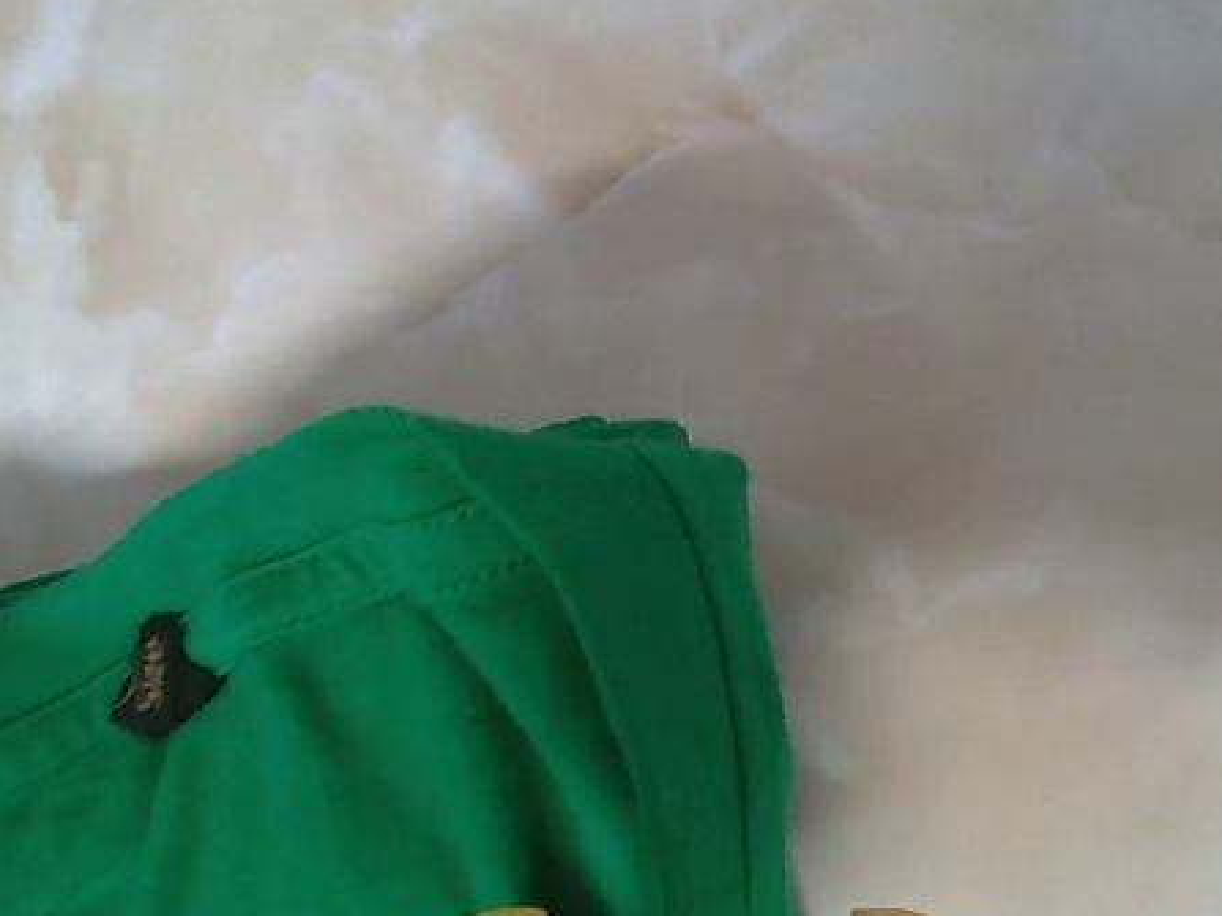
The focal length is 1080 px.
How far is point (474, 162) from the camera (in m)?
0.165
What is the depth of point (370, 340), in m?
0.170
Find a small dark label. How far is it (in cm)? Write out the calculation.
Pixel: (162, 676)
Endpoints: (135, 656), (193, 714)
Apparent span = sqrt((193 - 135)^2 + (714 - 656)^2) = 82 px
Physical span ≈ 1.2 cm
Distance = focal length * physical span / apparent span = 1080 * 1.2 / 82 = 15.8 cm
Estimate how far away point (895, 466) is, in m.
0.148
